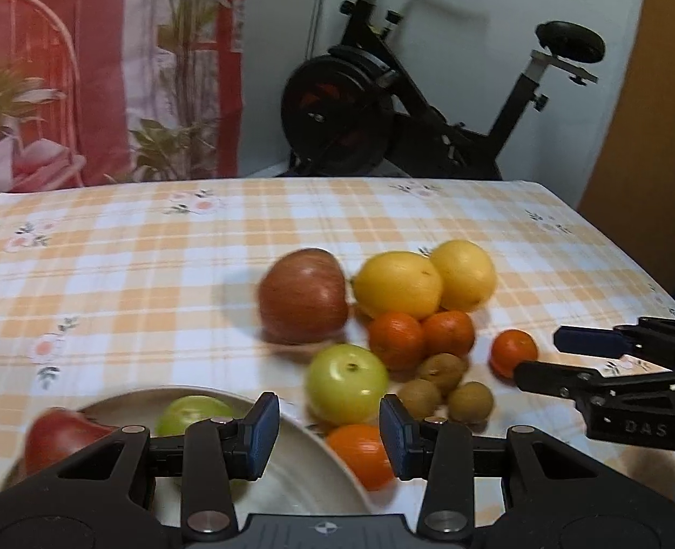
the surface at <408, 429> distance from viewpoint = 11.0 cm.
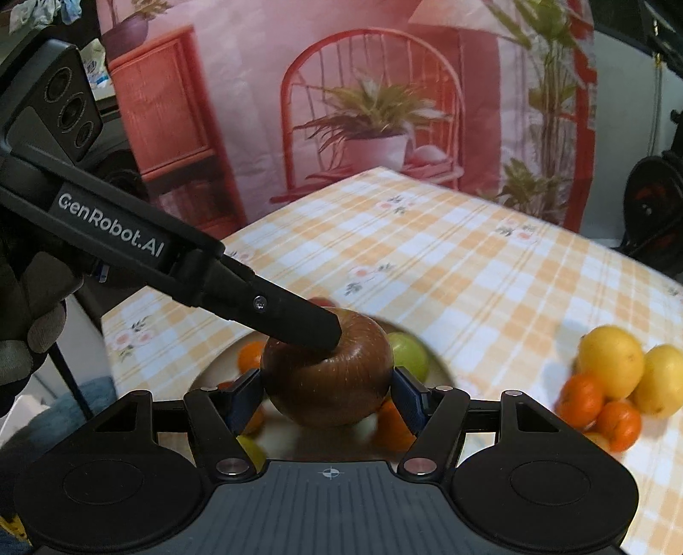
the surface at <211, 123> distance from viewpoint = 54.9 cm.
